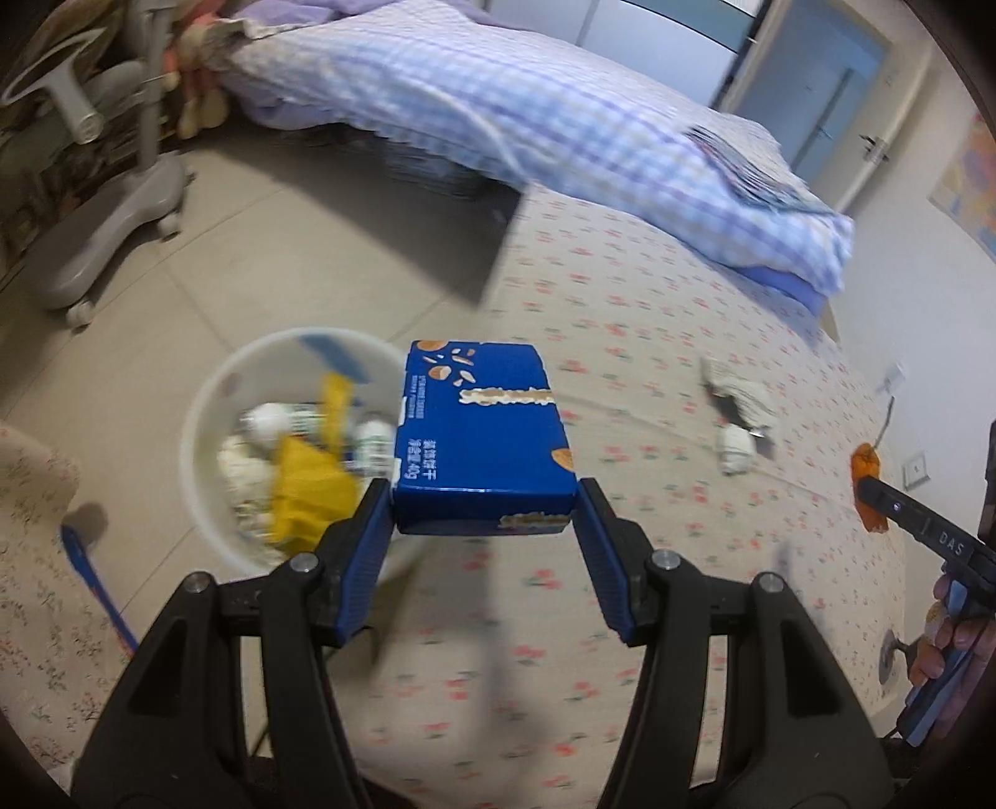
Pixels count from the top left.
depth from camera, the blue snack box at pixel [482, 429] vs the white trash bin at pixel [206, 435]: closer
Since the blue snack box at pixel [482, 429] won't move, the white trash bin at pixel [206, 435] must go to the right in the image to meet it.
